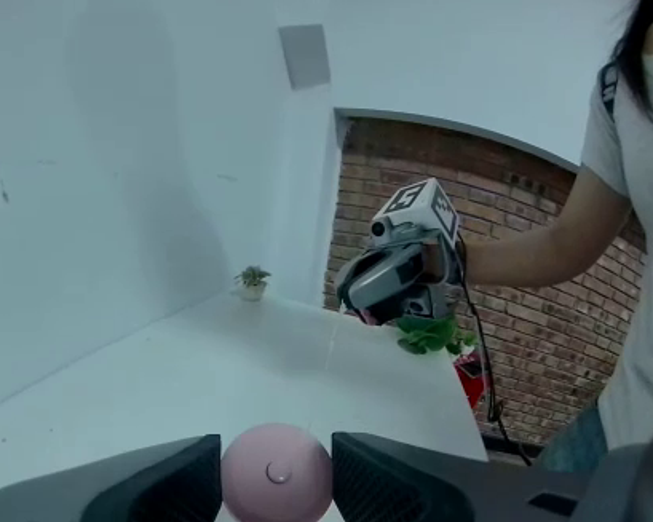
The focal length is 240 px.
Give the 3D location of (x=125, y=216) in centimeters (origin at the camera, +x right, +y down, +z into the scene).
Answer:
(-30.8, -8.9, 30.5)

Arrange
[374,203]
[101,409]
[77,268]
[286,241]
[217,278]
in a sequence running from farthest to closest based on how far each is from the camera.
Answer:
[374,203] → [286,241] → [217,278] → [77,268] → [101,409]

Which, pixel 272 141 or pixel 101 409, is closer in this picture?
pixel 101 409

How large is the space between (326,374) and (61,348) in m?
0.407

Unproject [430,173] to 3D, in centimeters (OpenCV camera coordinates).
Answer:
(41.3, -35.3, 97.0)

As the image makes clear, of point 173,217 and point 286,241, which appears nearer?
point 173,217

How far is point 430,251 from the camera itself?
27.0 centimetres

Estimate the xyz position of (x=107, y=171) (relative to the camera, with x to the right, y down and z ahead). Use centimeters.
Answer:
(-30.3, -15.2, 26.4)

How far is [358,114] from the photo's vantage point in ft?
2.973

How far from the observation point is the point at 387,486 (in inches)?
2.06

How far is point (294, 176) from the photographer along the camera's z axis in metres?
0.877

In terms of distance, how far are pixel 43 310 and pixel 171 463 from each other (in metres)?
0.338

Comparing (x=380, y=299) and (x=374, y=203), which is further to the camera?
(x=374, y=203)

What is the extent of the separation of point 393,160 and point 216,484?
43.35 inches

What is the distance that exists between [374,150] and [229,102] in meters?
0.634

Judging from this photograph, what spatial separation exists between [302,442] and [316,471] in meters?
0.013

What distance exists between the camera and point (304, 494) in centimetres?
6.2

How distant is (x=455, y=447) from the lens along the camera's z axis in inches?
9.45

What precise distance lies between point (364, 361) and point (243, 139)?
2.015ft

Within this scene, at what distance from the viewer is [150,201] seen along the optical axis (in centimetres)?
35.4

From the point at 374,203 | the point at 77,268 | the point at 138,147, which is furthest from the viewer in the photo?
the point at 374,203

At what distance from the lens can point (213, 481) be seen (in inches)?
2.23

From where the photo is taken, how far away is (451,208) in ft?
0.988
